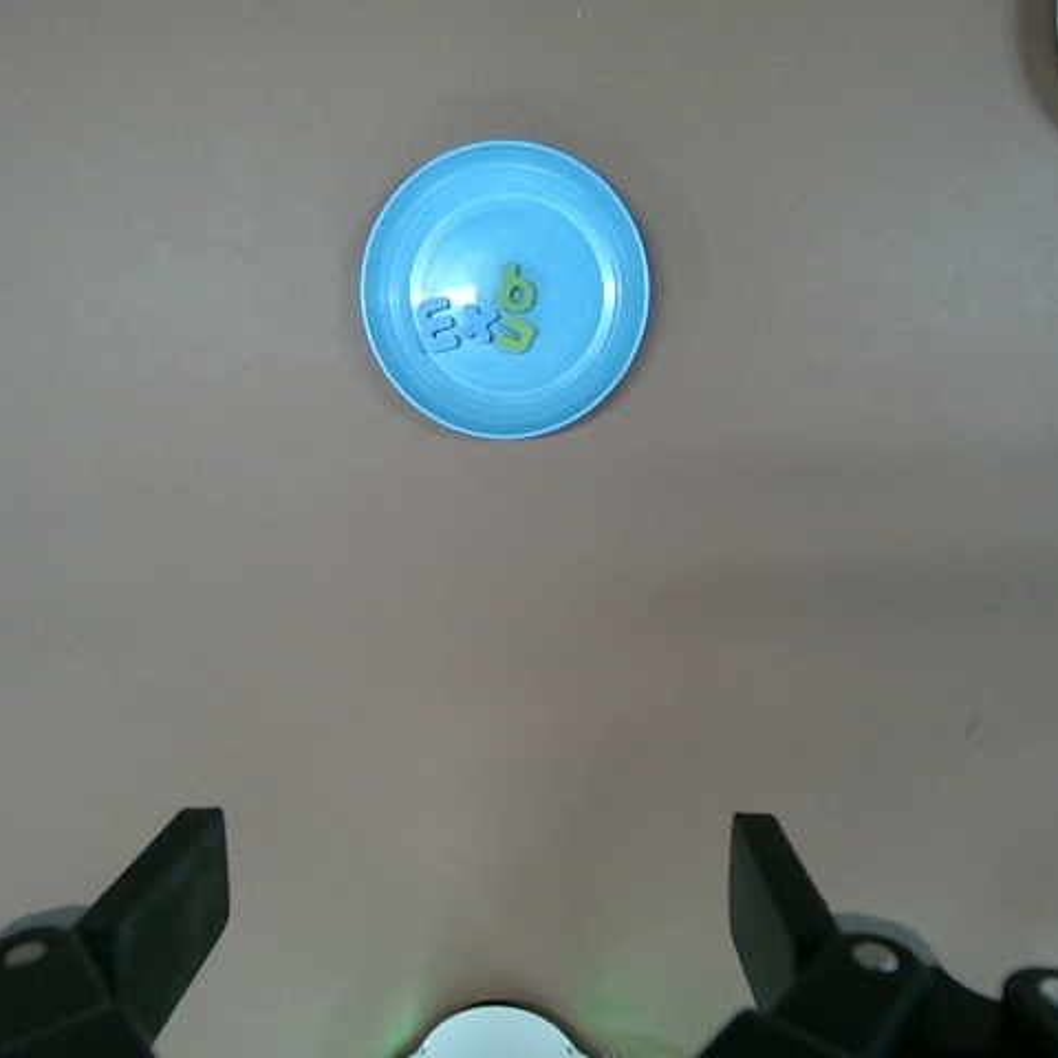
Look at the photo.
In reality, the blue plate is 202 millimetres wide.
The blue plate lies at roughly 589 millimetres from the camera.
